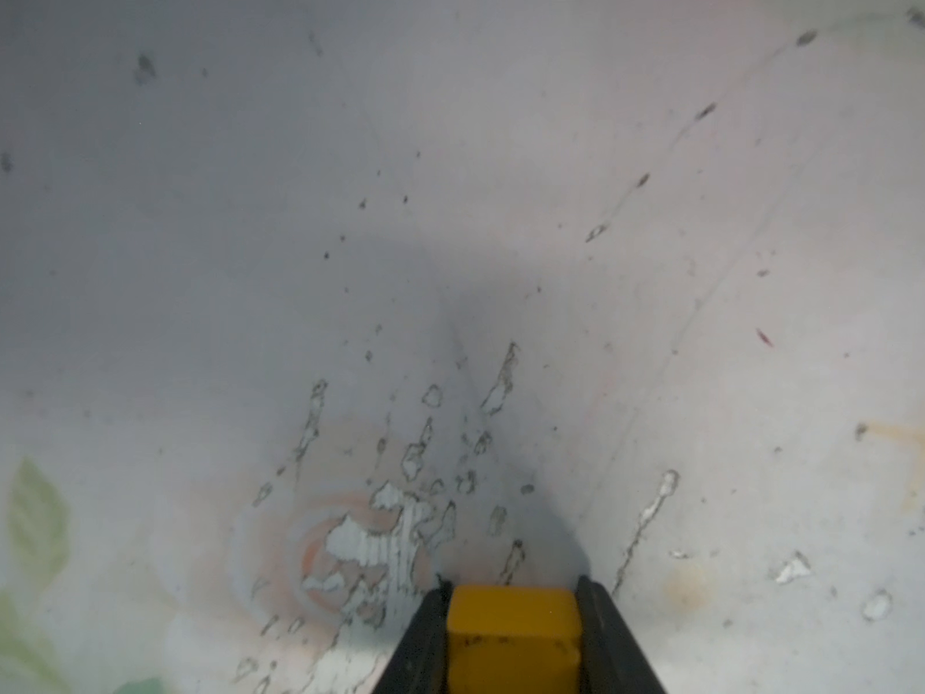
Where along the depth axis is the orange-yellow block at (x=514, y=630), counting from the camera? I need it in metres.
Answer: 0.078 meters.
